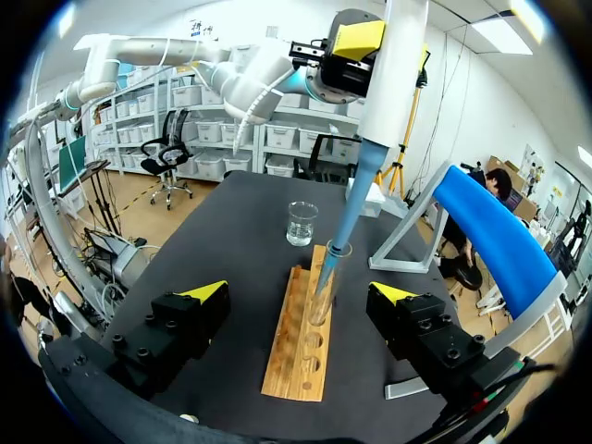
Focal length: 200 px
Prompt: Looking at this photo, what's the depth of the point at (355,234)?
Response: Approximately 50.3 cm.

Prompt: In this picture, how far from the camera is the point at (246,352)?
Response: Close to 23.0 cm.

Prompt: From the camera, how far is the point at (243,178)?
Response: About 69.8 cm.

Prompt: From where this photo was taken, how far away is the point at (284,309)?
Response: Estimated at 29.2 cm.

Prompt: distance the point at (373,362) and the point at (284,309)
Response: It comes to 17.4 cm.

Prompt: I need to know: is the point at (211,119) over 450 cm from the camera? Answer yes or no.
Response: no

